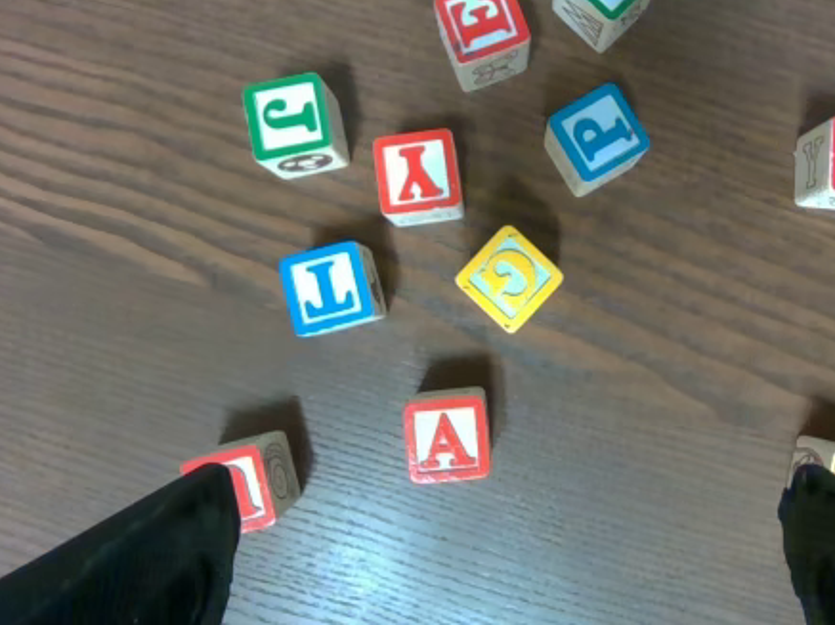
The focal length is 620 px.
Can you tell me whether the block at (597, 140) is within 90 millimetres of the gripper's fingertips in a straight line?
no

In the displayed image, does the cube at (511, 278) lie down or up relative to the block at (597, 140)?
down

